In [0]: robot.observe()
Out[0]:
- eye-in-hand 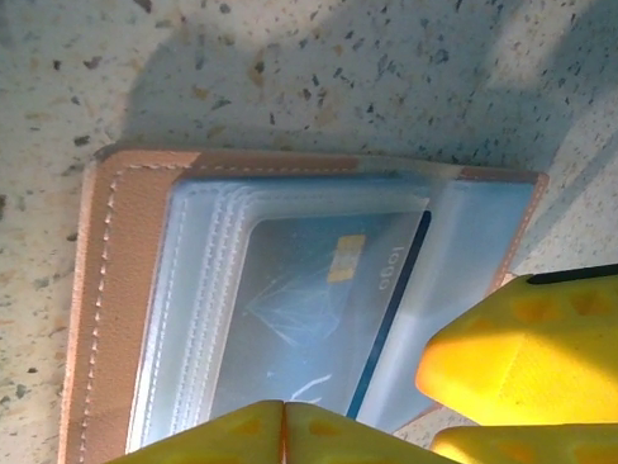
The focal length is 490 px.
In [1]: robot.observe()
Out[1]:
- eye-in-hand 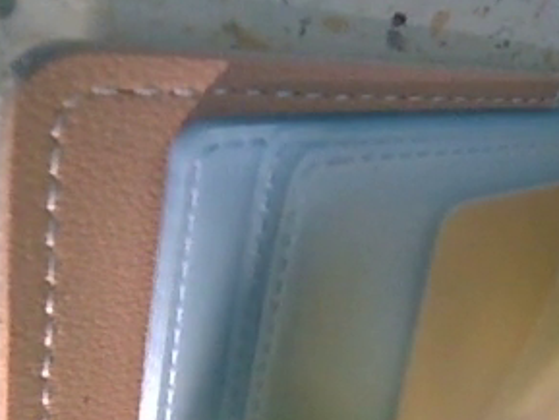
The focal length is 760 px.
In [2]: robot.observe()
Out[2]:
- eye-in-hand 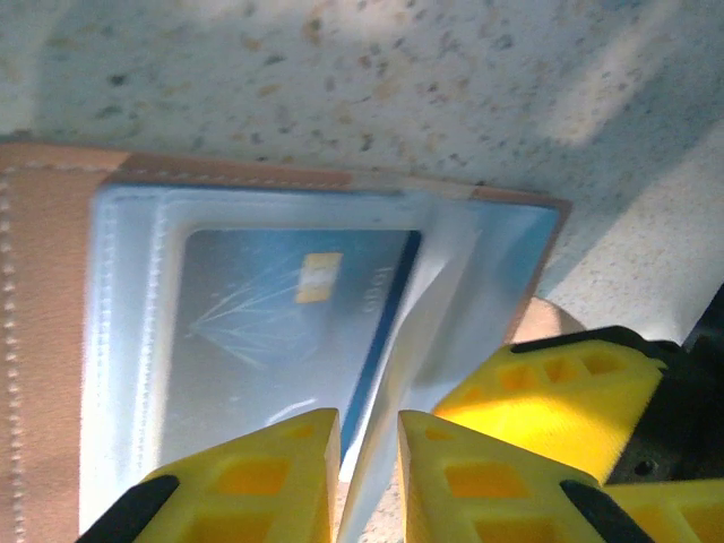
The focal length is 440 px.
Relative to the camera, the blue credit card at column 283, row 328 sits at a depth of 0.099 m.
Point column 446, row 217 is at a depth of 0.118 m.
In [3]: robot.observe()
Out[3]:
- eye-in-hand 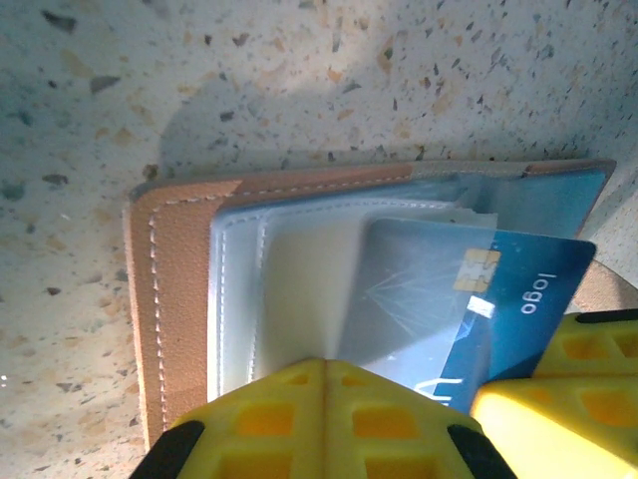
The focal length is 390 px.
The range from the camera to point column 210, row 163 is 0.064 m.
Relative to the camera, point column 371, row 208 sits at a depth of 0.080 m.
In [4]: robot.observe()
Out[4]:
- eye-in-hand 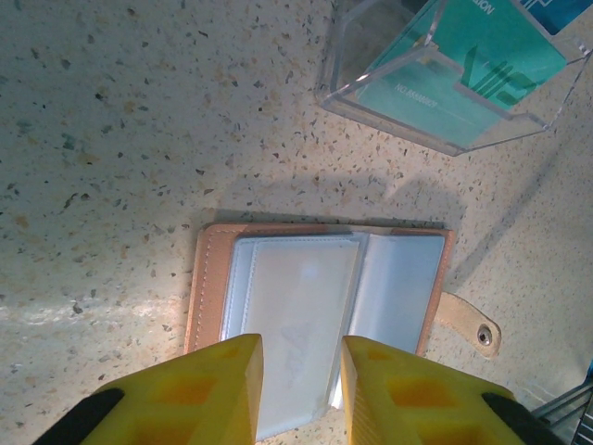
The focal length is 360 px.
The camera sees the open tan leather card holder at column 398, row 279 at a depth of 0.190 m.
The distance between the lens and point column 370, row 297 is 0.181 m.
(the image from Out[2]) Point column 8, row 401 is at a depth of 0.071 m.
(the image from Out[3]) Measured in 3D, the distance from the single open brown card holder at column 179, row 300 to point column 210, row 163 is 0.025 m.
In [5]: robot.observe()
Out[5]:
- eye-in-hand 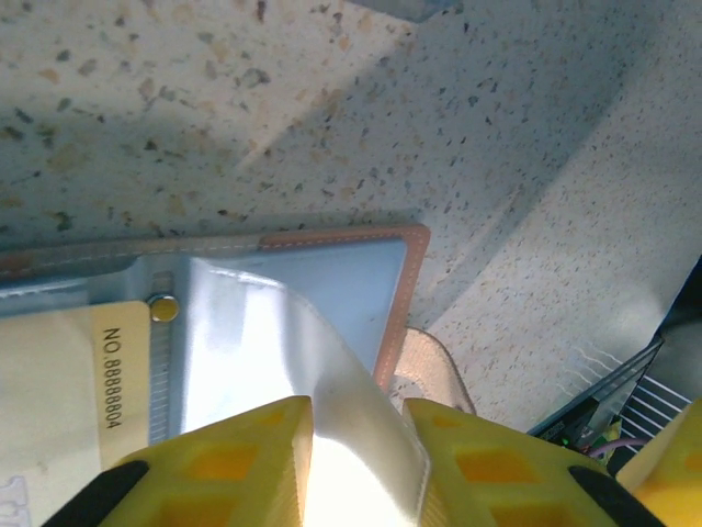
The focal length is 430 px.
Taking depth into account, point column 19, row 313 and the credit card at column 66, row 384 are 0.017 m apart.
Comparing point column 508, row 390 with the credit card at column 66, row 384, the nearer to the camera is the credit card at column 66, row 384.
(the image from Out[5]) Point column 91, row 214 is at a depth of 0.077 m.
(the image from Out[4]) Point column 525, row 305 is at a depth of 0.333 m.
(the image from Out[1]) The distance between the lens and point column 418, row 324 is 0.080 m.
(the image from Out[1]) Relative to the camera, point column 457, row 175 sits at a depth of 0.075 m.
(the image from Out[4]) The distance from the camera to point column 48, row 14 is 0.092 m.
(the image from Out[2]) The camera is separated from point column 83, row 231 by 0.065 m.
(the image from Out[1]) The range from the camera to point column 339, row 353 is 0.075 m.
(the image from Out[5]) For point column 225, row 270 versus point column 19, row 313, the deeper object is point column 225, row 270.
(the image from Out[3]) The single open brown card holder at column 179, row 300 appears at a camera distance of 0.070 m.
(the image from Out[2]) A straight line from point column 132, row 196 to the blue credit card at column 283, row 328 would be 0.044 m long.
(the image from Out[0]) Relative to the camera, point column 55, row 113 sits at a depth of 0.067 m.
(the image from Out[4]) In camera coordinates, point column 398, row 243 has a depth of 0.183 m.
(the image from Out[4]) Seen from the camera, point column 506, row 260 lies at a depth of 0.284 m.
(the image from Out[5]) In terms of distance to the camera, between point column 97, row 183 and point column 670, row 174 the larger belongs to point column 670, row 174.
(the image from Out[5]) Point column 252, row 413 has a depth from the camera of 0.080 m.
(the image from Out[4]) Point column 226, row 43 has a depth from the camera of 0.119 m.
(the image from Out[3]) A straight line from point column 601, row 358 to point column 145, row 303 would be 0.113 m long.
